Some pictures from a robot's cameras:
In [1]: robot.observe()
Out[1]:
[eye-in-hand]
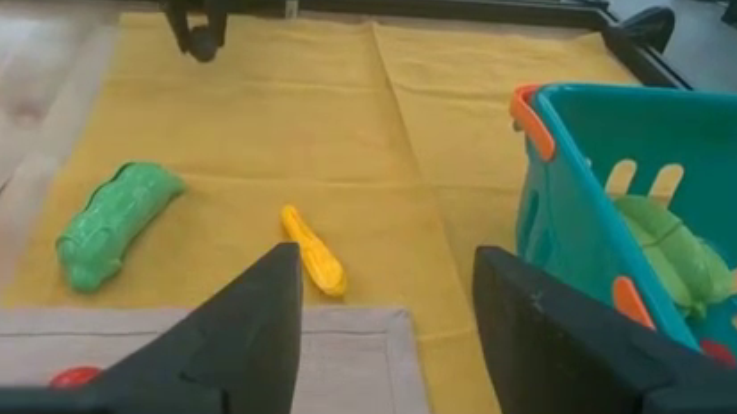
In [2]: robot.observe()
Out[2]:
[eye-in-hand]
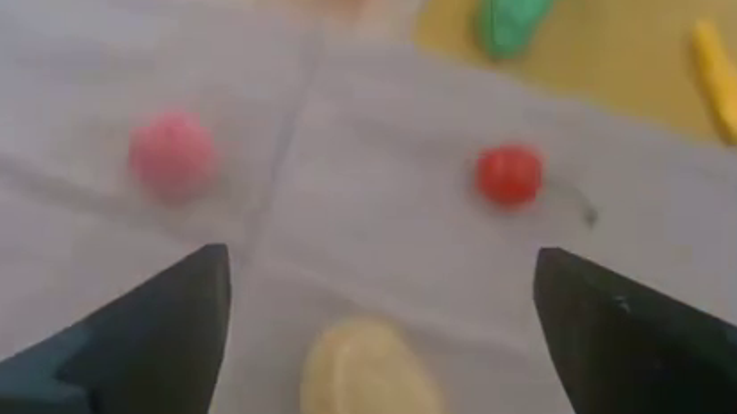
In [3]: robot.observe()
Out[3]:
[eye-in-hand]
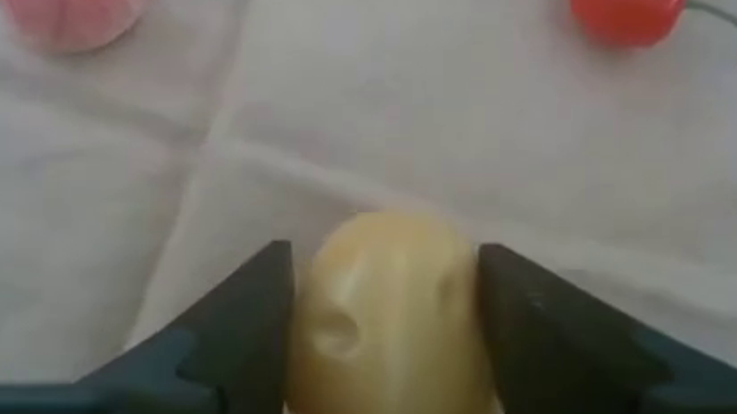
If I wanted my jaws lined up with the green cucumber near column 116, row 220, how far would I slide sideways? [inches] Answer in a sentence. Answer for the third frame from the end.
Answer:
The off-center distance of the green cucumber near column 116, row 220 from the gripper centerline is 4.5 inches left.
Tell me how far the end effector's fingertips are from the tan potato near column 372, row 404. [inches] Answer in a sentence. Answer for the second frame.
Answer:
From the end effector fingertips to the tan potato near column 372, row 404 it is 2.8 inches.
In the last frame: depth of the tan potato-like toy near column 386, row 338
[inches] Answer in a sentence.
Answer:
Seen from the camera, the tan potato-like toy near column 386, row 338 lies at a depth of 3.5 inches.
